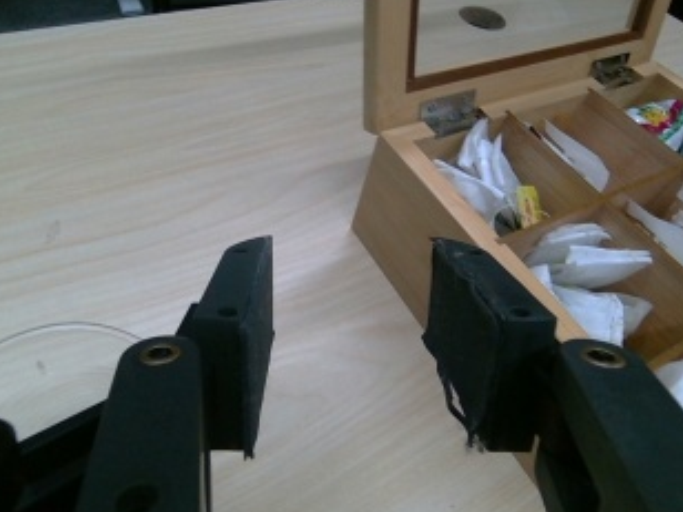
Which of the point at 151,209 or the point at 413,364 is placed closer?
the point at 413,364

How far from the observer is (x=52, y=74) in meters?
0.346

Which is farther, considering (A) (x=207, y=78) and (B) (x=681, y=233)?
(A) (x=207, y=78)

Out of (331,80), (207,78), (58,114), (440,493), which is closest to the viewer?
(440,493)

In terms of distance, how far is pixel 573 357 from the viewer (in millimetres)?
71

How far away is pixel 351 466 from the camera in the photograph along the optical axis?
0.216m

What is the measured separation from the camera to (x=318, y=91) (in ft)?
1.251

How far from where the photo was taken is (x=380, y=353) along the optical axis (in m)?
0.252

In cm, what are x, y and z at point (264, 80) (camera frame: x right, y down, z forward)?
(-6.1, -14.0, 38.0)

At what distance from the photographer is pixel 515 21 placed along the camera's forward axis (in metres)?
0.274

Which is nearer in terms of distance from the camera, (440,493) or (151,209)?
(440,493)

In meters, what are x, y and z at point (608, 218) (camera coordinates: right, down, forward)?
(0.128, -0.018, 0.238)

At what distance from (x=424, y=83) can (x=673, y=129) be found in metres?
0.182

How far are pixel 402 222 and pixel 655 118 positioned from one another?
19.9 cm

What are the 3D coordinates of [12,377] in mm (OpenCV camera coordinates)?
(-152, 56, 212)

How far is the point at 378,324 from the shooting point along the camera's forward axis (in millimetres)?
262

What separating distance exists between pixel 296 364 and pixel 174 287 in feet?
0.258

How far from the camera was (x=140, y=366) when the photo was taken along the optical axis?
6.6 centimetres

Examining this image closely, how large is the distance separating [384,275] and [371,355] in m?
0.052

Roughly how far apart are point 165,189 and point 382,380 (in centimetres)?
17.5

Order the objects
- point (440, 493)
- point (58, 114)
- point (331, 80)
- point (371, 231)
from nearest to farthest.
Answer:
point (440, 493) < point (371, 231) < point (58, 114) < point (331, 80)

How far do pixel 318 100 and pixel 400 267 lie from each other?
0.175 metres

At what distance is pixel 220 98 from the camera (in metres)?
0.359
